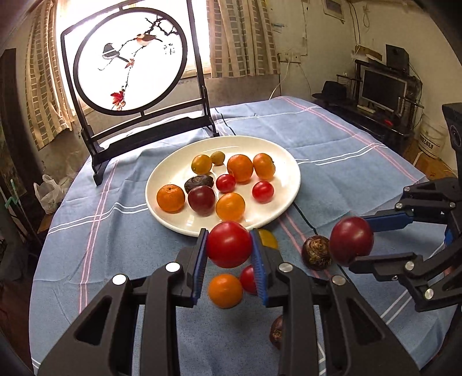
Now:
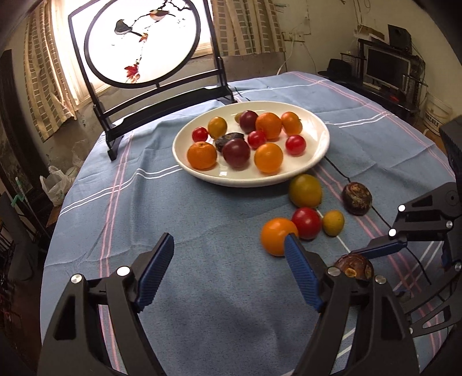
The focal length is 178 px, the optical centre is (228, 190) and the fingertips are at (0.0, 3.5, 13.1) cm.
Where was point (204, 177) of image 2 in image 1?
[166, 225]
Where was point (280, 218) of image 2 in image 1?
[228, 275]
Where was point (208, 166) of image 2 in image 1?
[175, 209]
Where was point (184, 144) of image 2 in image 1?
[156, 184]
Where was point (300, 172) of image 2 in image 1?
[262, 224]
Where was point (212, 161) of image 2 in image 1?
[179, 205]
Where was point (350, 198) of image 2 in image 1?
[308, 254]
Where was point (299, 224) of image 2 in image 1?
[246, 282]
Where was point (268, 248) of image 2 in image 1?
[212, 300]
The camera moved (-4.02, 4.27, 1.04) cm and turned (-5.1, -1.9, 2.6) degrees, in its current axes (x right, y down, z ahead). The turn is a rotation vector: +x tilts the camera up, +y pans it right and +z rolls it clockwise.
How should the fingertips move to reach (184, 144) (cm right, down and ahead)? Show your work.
In image 1: (156, 184)
Lens distortion: too large to triangulate
Estimated depth ≈ 28.9 cm
Right of the camera ≈ -7.5 cm
Down from the camera ≈ -7.8 cm
Offset = (right, down, depth) - fingertips = (-7.5, -7.8, 28.9) - (0.0, 3.5, 13.1) = (-7.5, -11.3, 15.8) cm
Between the fingers? no
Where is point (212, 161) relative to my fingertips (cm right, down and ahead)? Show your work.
In image 1: (179, 205)
Lens distortion: small
Without the rotation = (179, 205) rotated by (5.1, 1.9, -2.6) degrees = (186, 191)
Shift in y = 191 - 161 = 30 px
Pixels from centre = 191 - 190 = 1 px
Depth = (focal length * move down - pixels from centre * move ahead) / shift = (178 * 4.27 - 1 * 1.04) / 30 = (760.06 - 1.04) / 30 = 759.02 / 30 = 25.3 cm
Right of the camera = (x - centre x) * depth / focal length = (212 - 228) * 25.3 / 178 = -2.3 cm
Down from the camera = (y - centre y) * depth / focal length = (161 - 190) * 25.3 / 178 = -4.1 cm
Offset = (right, down, depth) - fingertips = (-2.3, -4.1, 25.3) - (0.0, 3.5, 13.1) = (-2.3, -7.6, 12.2) cm
Between the fingers? no
